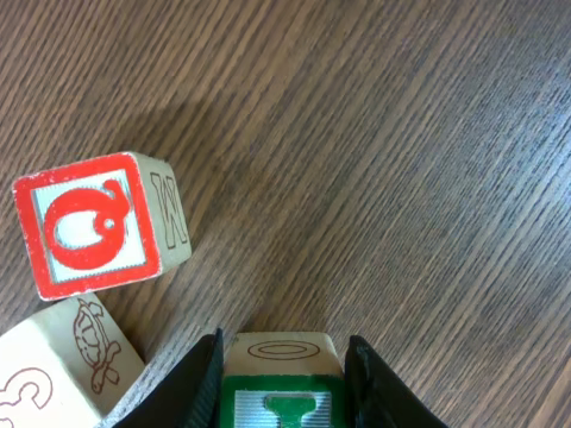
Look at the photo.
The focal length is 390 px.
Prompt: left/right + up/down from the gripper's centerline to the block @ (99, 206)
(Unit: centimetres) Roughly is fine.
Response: 4 cm to the left, 4 cm up

